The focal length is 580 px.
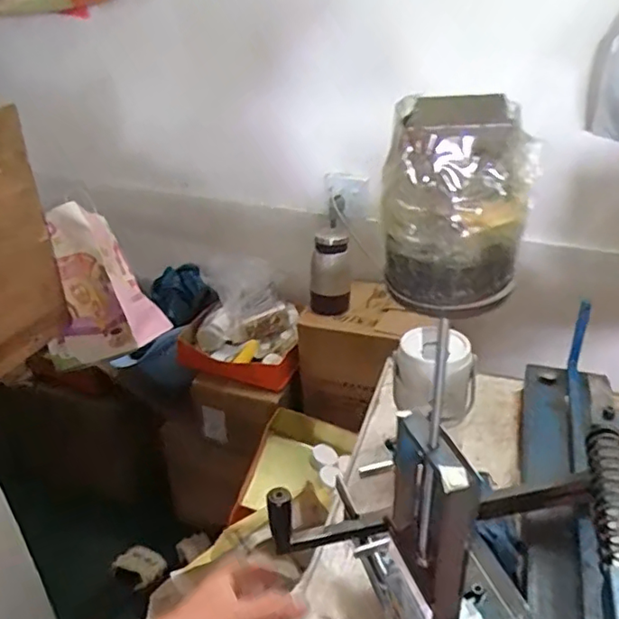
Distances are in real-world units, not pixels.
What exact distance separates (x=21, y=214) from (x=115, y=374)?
1.964 ft

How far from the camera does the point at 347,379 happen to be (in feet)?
3.949

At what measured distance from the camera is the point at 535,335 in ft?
3.987

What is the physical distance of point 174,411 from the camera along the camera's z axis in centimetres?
137.2

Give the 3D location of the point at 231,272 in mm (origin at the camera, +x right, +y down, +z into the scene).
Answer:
(-189, -89, 1409)

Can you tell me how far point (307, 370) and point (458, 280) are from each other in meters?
1.004

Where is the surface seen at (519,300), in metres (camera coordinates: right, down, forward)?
(0.429, -0.018, 1.187)

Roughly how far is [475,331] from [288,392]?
1.371ft

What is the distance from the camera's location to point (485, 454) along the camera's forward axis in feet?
2.355

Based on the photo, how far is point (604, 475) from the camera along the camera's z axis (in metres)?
0.455

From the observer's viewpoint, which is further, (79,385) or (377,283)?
(79,385)

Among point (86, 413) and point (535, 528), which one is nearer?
point (535, 528)

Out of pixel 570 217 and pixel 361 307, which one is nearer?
pixel 570 217

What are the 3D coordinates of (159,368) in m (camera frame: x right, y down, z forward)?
(-0.350, 0.138, 1.355)

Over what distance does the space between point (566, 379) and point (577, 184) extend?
0.417 meters

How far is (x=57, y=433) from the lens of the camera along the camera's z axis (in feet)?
4.989

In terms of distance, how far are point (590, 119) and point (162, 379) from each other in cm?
102.3

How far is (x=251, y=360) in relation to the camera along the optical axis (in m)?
1.228

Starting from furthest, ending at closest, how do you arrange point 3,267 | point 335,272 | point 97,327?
point 335,272 → point 97,327 → point 3,267

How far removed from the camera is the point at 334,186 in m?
1.198

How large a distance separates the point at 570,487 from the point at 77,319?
84.8 cm

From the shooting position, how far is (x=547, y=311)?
1186 mm

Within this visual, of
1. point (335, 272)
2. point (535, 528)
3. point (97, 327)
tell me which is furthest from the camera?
point (335, 272)
